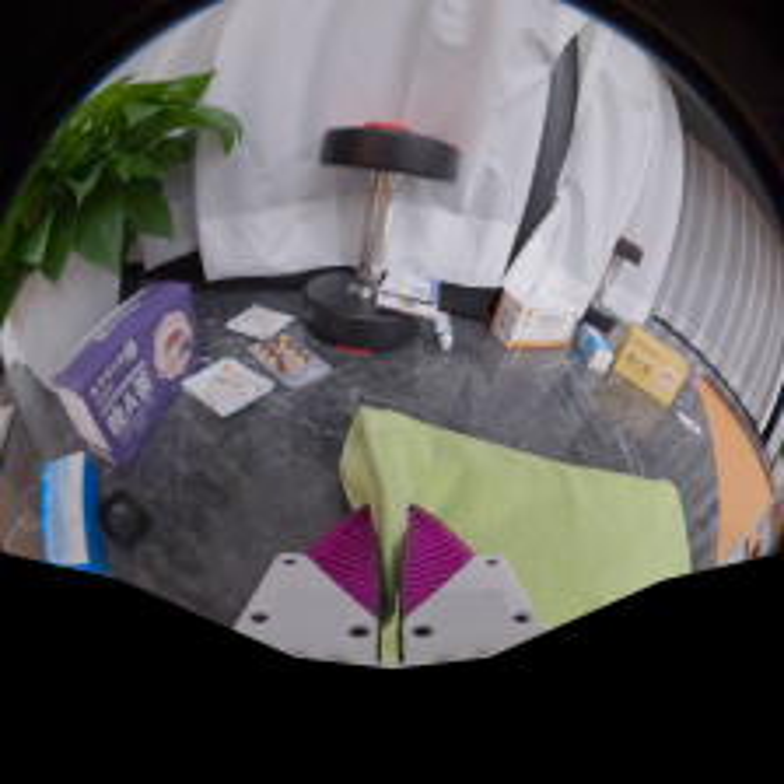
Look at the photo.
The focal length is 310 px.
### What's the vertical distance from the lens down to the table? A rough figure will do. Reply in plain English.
It's 207 millimetres up.

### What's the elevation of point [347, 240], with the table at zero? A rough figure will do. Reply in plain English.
Its height is 98 millimetres.

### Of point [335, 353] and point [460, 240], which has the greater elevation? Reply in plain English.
Point [460, 240] is higher.

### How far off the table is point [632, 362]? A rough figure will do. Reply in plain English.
Its height is 38 millimetres.

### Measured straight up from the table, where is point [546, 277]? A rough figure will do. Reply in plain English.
Its height is 108 millimetres.

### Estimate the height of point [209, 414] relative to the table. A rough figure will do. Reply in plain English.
Its height is 0 millimetres.

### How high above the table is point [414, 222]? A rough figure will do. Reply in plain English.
Its height is 144 millimetres.

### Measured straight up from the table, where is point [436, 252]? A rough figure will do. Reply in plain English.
It's 105 millimetres up.

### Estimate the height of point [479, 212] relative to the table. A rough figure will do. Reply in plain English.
It's 183 millimetres up.

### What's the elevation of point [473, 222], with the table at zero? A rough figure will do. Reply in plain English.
It's 166 millimetres up.

